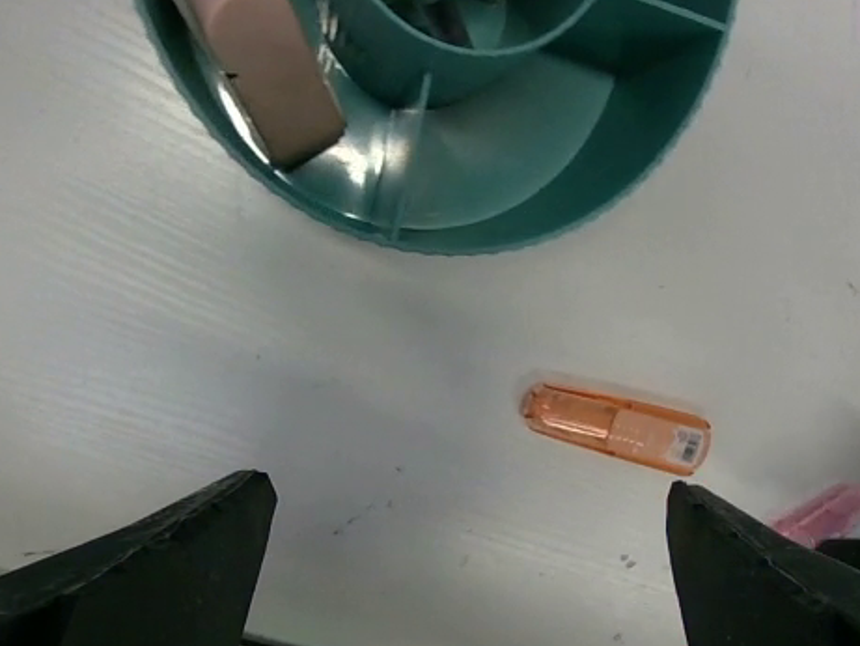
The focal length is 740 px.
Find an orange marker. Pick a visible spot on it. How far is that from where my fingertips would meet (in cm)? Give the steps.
Where the fingertips would meet: at (464, 494), depth ≈ 14.9 cm
Orange marker: at (657, 437), depth ≈ 31.2 cm
Ahead = object depth − fingertip depth = 31.2 − 14.9 = 16.3 cm
Right of the fingertips ≈ 7.6 cm
Down from the fingertips ≈ -0.6 cm
Total distance = √(ahead² + right² + down²) = √(16.3² + 7.6² + (-0.6)²) = 18.0 cm
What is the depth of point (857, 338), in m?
0.338
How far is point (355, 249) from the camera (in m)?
0.274
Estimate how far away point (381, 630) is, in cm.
32.2
